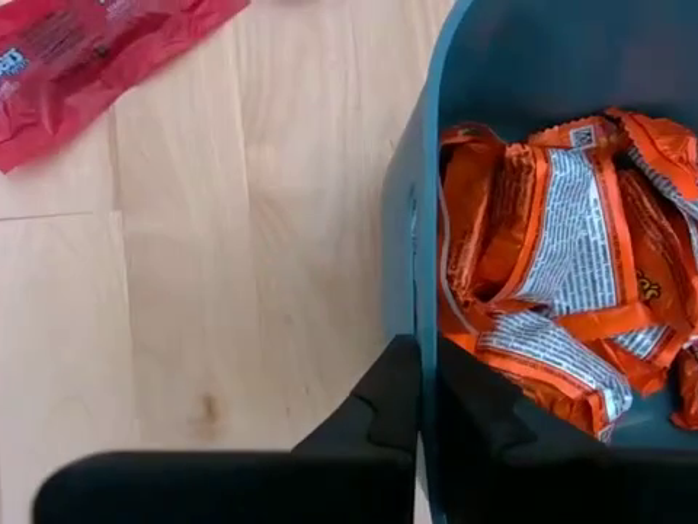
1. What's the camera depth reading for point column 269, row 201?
183 millimeters
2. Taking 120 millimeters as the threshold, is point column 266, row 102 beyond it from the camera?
yes
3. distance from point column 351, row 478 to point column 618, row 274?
147 millimeters
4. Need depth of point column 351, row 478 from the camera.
35 millimeters
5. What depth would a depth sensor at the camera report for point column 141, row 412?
174 millimeters
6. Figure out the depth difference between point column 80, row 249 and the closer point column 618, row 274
25 millimeters
